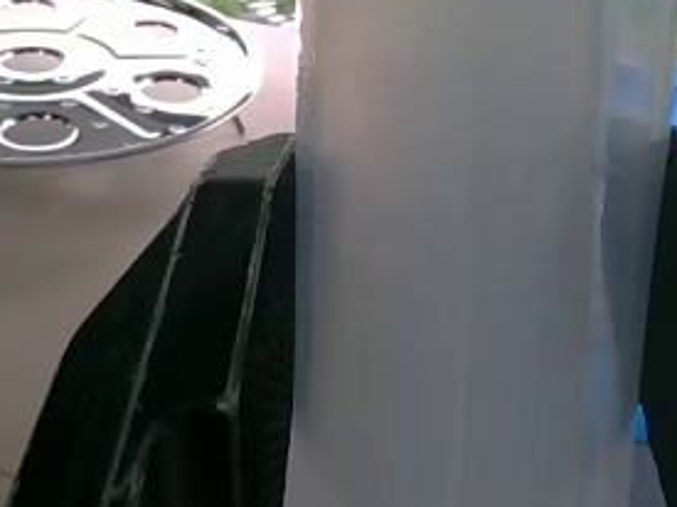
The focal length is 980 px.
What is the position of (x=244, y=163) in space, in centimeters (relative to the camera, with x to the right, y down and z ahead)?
(-0.8, -0.8, 8.7)

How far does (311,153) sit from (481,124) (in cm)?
1.7

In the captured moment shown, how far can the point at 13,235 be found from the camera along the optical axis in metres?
0.382

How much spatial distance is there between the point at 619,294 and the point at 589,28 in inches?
0.94

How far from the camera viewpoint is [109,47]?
442 mm

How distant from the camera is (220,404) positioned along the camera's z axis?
0.063m

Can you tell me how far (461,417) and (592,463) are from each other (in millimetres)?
14

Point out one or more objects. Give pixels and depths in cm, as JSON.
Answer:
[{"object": "round metal rack", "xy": [20, 67], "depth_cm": 41.8}, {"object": "syringe", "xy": [486, 178], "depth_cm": 8.0}]

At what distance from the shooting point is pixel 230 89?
415 mm

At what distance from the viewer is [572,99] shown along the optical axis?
0.255 ft

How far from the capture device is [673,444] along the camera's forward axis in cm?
8.5

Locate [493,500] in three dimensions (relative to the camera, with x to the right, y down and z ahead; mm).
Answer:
(14, 22, 91)

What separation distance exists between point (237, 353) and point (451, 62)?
3.0cm

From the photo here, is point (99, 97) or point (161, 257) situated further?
point (99, 97)

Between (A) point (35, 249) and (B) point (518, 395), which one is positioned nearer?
(B) point (518, 395)

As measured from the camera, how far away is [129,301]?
70 mm

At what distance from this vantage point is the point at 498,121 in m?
0.078
